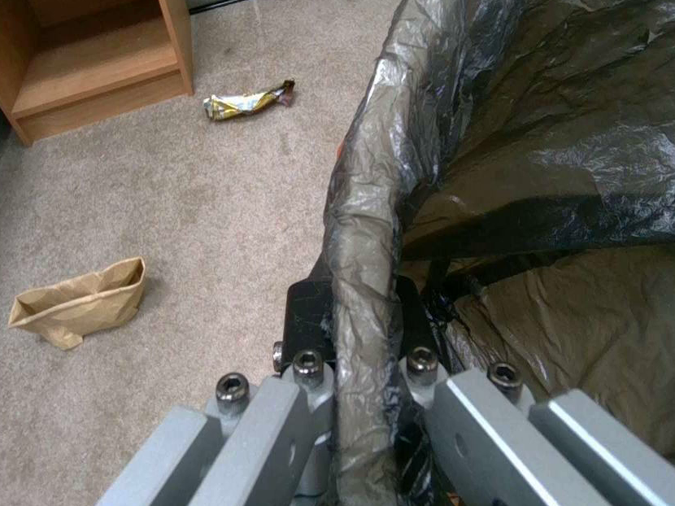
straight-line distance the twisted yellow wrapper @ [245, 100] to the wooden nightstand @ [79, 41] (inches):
20.0
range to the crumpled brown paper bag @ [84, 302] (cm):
63.6
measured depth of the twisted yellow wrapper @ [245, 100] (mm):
916
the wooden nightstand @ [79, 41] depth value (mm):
1047
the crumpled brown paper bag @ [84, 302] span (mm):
204
